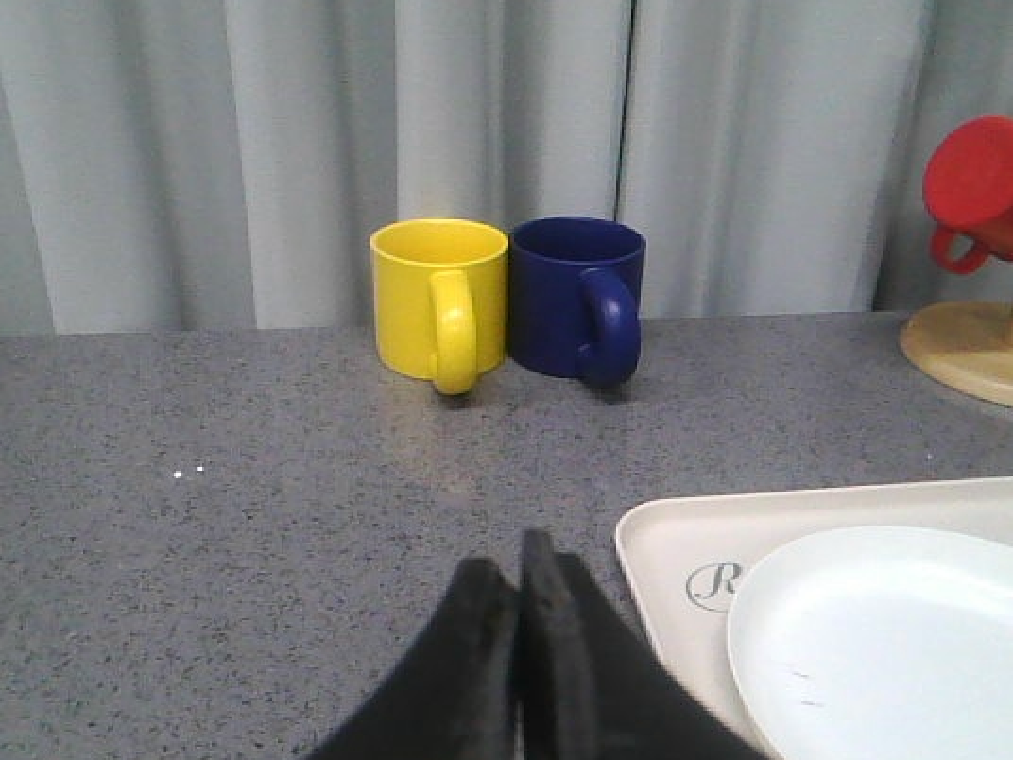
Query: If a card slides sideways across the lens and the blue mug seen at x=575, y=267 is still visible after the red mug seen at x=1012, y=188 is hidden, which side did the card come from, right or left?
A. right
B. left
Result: A. right
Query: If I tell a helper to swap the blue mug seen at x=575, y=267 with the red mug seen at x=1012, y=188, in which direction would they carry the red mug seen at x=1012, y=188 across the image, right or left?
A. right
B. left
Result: B. left
